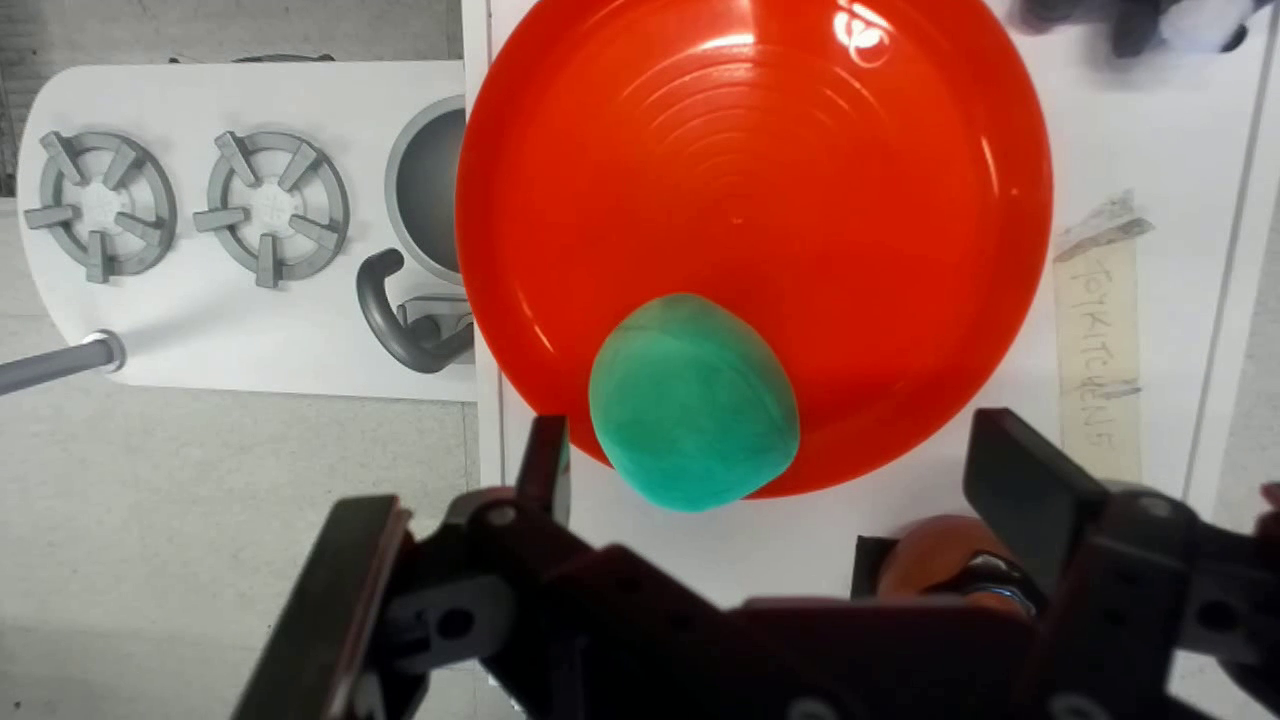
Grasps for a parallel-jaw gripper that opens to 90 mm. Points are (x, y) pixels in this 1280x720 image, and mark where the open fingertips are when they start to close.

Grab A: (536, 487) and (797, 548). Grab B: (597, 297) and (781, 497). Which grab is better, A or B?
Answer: B

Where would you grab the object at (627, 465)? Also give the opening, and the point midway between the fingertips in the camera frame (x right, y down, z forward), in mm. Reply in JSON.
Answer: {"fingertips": [[562, 358], [834, 427]], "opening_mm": 85, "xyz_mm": [18, 10, 224]}

